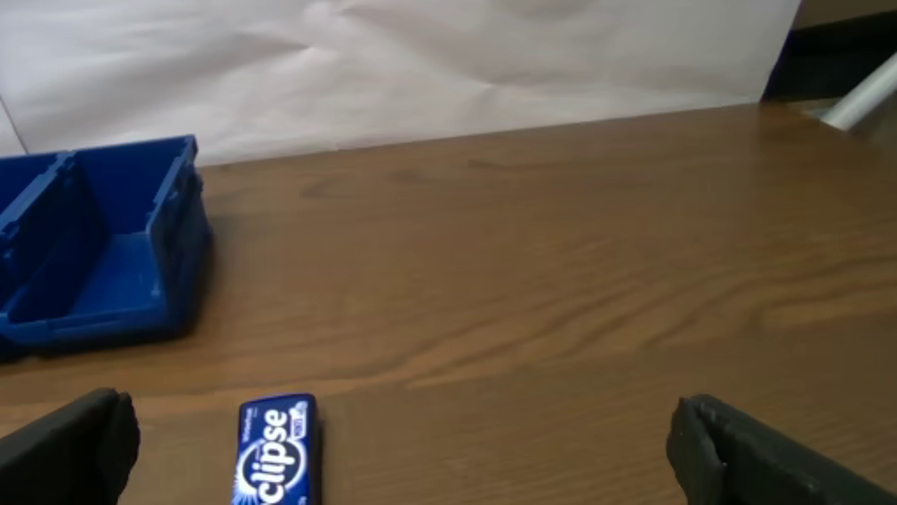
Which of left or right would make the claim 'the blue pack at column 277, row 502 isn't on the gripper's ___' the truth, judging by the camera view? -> Right.
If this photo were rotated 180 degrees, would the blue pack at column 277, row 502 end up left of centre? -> No.
